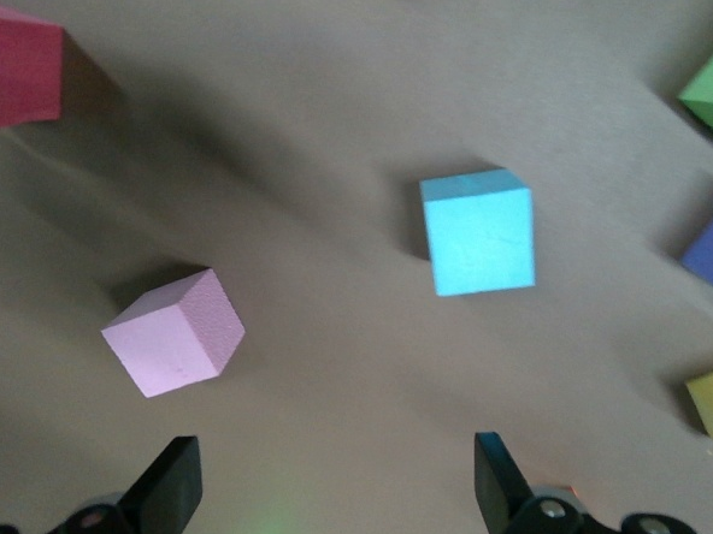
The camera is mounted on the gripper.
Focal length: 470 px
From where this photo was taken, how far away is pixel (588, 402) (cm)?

36.9 centimeters

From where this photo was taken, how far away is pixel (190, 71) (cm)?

30.0 centimeters

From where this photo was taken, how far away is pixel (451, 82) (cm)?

29.0 centimeters

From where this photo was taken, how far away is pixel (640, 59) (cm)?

27.4 centimeters

